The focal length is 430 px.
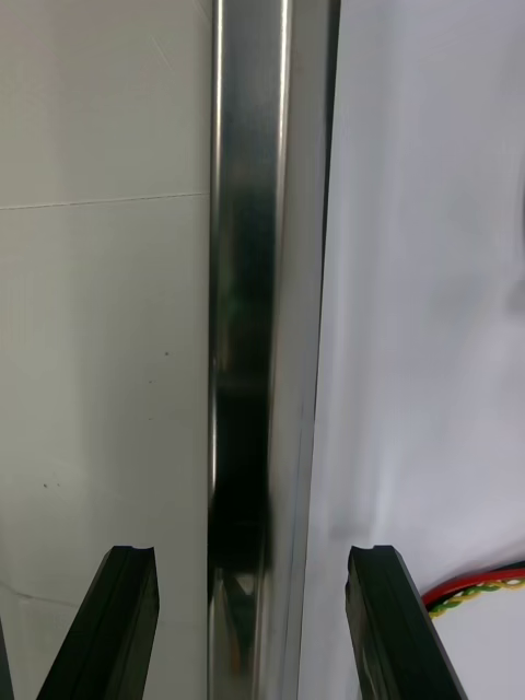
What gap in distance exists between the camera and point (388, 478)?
0.106 metres

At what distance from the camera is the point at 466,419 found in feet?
0.324

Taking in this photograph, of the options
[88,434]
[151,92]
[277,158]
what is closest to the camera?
[277,158]

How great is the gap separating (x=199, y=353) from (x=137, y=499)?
0.050 metres

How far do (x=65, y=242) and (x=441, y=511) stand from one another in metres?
0.114

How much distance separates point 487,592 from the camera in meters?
0.111

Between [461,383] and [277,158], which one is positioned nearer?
[277,158]

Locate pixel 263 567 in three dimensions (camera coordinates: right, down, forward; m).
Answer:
(0.002, 0.045, 0.088)

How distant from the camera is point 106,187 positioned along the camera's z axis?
0.099 metres

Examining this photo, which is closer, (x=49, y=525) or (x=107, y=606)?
(x=107, y=606)

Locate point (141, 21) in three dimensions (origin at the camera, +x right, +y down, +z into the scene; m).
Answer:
(-0.023, -0.067, 0.087)

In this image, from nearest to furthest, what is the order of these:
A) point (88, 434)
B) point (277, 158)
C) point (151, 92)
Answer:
point (277, 158) < point (151, 92) < point (88, 434)

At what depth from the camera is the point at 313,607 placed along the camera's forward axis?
0.121 metres

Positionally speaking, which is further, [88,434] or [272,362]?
[88,434]

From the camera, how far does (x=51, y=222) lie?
103 mm

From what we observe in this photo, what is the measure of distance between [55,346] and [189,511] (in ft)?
0.193

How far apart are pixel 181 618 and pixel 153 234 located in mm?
118

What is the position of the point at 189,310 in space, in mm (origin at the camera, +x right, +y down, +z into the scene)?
(-15, -10, 104)

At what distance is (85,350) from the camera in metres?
0.112

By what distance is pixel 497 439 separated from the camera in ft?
0.325

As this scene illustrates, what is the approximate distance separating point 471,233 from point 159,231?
6.7 cm

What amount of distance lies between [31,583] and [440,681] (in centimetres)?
13.1

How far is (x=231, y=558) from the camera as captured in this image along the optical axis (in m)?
0.088
